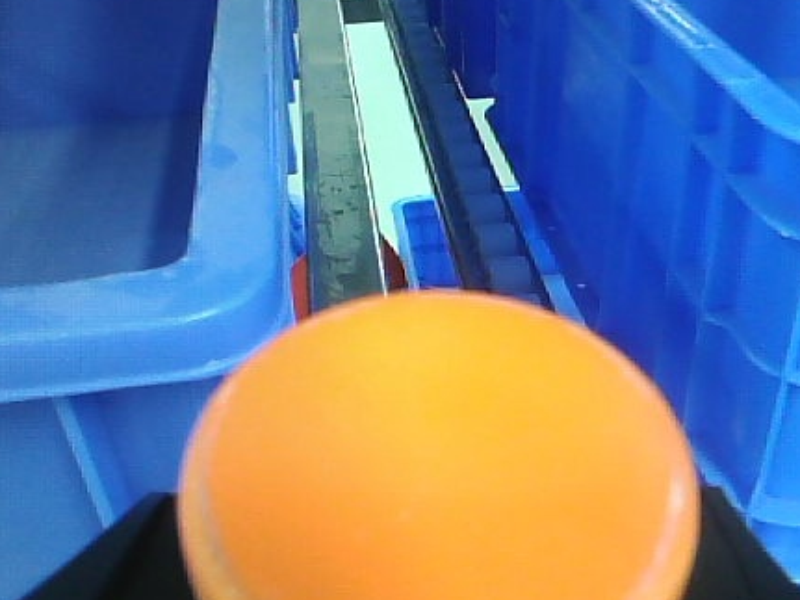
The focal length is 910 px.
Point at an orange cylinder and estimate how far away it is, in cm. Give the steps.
Position in the image: (440, 478)
Opposite edges: (179, 532), (698, 532)
Span in pixels = 698 - 179 = 519 px
Physical span ~ 4.5 cm
Depth = focal length * physical span / span in pixels = 910 * 4.5 / 519 = 7.9 cm
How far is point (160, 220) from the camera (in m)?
0.486
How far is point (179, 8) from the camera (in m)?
0.534
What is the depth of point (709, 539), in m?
0.095
